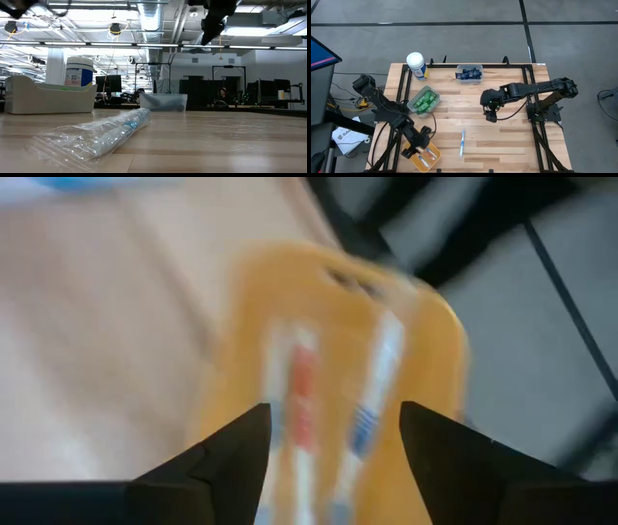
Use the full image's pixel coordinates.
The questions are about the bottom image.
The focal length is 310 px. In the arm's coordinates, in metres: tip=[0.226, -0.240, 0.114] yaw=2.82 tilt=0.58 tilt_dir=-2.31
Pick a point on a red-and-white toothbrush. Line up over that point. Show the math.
Red-and-white toothbrush: pixel (301, 405)
Where the gripper would land: (284, 409)
Gap right in the image ≈ 0.014 m
Gap up in the image ≈ 0.003 m
Image right, in the arm's axes = (cos(yaw), sin(yaw)) = (cos(2.82), sin(2.82)) = (-0.949, 0.316)
Image up, in the arm's axes = (-sin(yaw), cos(yaw)) = (-0.316, -0.949)
Move = gap right × image right + gap up × image up = 0.014 × (-0.949, 0.316) + 0.003 × (-0.316, -0.949) = (-0.014, 0.002) m
Target = tip + move = (0.226, -0.240) + (-0.014, 0.002) = (0.212, -0.238) m
Length of the move = √((-0.014)² + 0.002²) = 0.014 m
Already lined up (within 0.02 m)? 0.014 < 0.02, so yes
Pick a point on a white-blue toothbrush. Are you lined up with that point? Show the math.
White-blue toothbrush: pixel (372, 405)
Where the gripper would land: (284, 409)
Gap right in the image ≈ 0.057 m
Gap up in the image ≈ 0.003 m
Image right, in the arm's axes = (cos(yaw), sin(yaw)) = (cos(2.82), sin(2.82)) = (-0.949, 0.316)
Image up, in the arm's axes = (-sin(yaw), cos(yaw)) = (-0.316, -0.949)
Move = gap right × image right + gap up × image up = 0.057 × (-0.949, 0.316) + 0.003 × (-0.316, -0.949) = (-0.055, 0.015) m
Target = tip + move = (0.226, -0.240) + (-0.055, 0.015) = (0.171, -0.225) m
Length of the move = √((-0.055)² + 0.015²) = 0.057 m
Lined up (within 0.02 m)? 0.057 ≥ 0.02, so no
